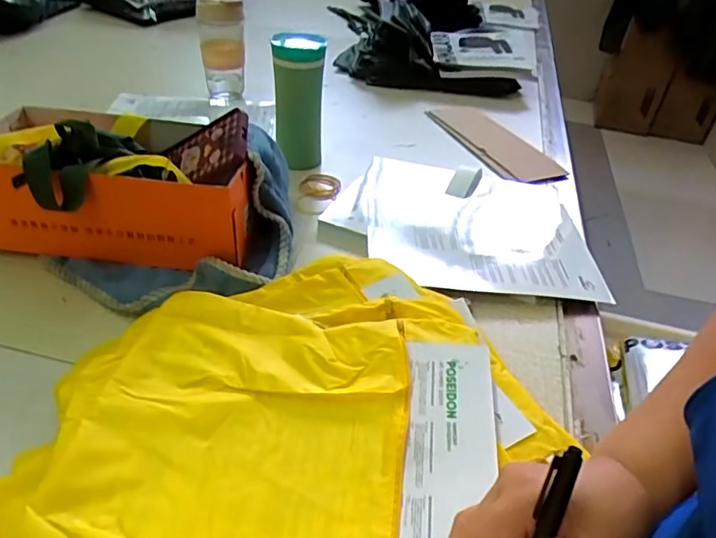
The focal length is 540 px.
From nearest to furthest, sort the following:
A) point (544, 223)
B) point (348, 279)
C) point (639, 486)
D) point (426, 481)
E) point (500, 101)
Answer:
point (639, 486)
point (426, 481)
point (348, 279)
point (544, 223)
point (500, 101)

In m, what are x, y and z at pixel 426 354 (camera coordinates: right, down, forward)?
(0.060, 0.074, 0.469)

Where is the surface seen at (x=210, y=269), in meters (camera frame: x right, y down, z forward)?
(-0.156, 0.000, 0.571)

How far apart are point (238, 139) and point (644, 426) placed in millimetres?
471

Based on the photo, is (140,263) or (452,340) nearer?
(452,340)

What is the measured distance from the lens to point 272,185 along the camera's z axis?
2.071 feet

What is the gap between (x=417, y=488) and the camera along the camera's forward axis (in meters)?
0.38

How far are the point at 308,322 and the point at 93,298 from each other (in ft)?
0.80

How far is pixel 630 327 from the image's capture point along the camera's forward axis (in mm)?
1262

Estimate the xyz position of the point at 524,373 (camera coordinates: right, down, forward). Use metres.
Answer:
(0.166, 0.104, 0.538)

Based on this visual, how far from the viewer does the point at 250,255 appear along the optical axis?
648 mm

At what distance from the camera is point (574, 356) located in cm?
56.2

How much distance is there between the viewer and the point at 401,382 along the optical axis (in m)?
0.44

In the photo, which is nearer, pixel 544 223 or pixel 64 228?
pixel 64 228

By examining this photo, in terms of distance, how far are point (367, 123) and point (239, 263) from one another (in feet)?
1.60

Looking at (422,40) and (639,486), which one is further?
(422,40)

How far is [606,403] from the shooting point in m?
0.52

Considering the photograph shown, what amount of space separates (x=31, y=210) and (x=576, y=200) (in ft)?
2.71

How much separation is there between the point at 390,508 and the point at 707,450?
221mm

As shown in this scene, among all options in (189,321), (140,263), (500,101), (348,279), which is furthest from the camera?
(500,101)

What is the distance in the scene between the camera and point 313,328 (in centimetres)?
49.9

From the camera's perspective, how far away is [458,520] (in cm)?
34.5

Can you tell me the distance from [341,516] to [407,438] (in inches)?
2.97
